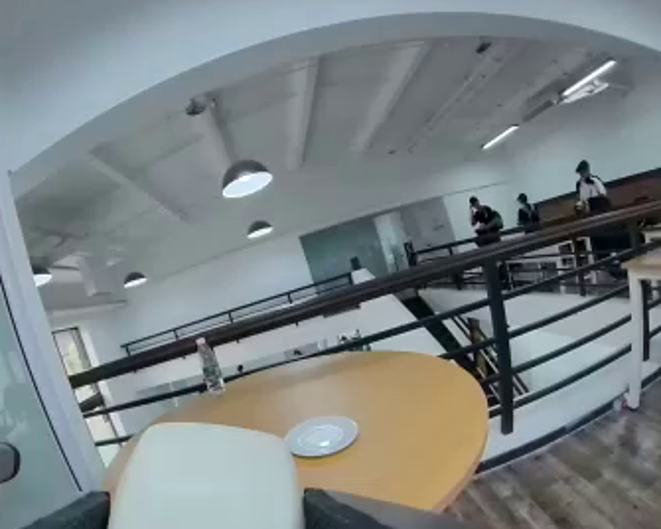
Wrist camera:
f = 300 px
Looking through the camera, the surface at column 113, row 180 is about 3.67 meters away.
The distance from the surface at column 310, row 464 to the surface at column 113, row 180 is 4.73 meters.
Out of the surface at column 312, row 295 and the surface at column 334, row 95, closest to the camera is the surface at column 334, row 95.
Seen from the camera, the surface at column 52, row 226 lies further off than the surface at column 310, row 464 by about 2.98 meters.
